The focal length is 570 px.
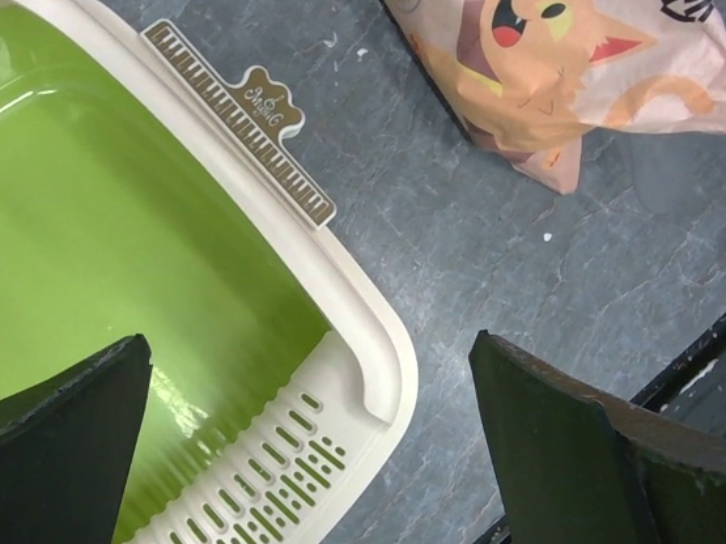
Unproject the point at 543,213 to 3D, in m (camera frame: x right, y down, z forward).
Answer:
(0.142, -0.046, 0.462)

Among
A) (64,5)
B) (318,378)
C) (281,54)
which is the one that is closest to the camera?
(64,5)

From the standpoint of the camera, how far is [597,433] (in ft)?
0.287

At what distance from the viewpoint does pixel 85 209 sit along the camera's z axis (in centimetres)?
37.5

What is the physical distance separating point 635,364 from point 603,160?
0.555 ft

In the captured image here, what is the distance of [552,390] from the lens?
103mm

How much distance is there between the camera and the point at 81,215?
375 mm

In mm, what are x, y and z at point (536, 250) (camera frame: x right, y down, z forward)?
(137, -17, 460)

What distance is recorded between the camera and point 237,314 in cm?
39.8

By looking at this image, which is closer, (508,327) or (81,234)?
(81,234)

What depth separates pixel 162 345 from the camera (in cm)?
38.6

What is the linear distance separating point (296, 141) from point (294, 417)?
201 millimetres

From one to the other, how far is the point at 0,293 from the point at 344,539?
30.1 cm

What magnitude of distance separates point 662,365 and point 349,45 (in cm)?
36.3

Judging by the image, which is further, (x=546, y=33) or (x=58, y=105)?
(x=58, y=105)

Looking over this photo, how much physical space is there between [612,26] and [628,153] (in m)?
0.171

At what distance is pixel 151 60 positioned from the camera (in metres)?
0.260

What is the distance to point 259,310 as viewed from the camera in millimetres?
402

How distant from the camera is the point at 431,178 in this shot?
17.28 inches

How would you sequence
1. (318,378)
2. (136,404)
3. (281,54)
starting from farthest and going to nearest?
(281,54) → (318,378) → (136,404)

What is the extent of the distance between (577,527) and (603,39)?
318 mm

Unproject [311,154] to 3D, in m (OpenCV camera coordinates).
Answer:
(-0.038, -0.086, 0.417)

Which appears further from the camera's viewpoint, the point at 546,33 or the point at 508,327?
the point at 508,327
